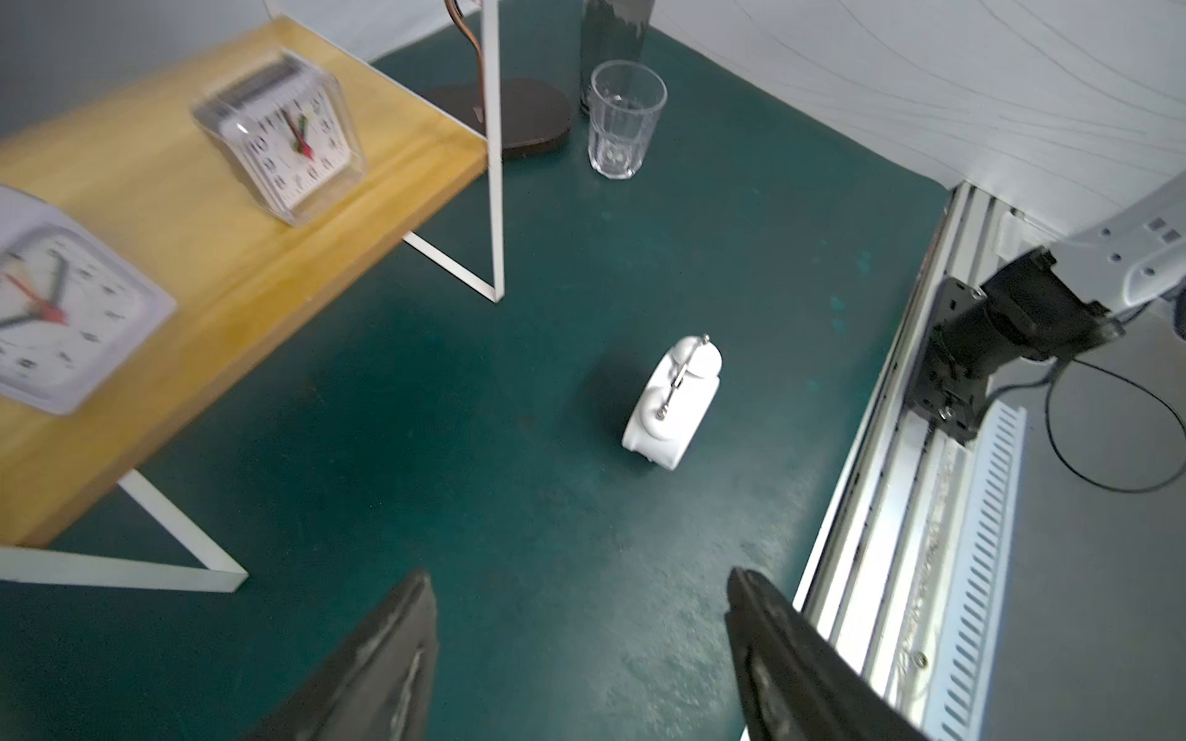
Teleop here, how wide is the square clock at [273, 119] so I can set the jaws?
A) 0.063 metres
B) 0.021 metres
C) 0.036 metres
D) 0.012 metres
A)
